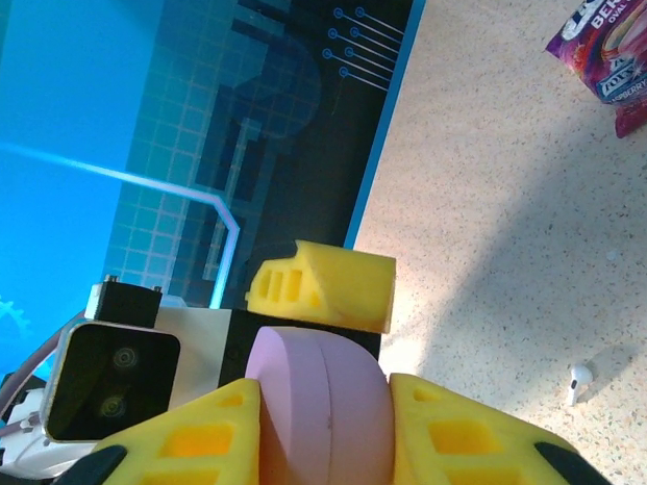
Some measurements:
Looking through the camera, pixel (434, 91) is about 61.8 cm away.
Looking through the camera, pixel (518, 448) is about 6.1 cm away.
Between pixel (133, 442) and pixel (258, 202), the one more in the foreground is pixel (133, 442).
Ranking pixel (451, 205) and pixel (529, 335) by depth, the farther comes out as pixel (451, 205).
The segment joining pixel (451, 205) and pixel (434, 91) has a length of 20.8 cm.
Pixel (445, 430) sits 7.0 cm from the camera.
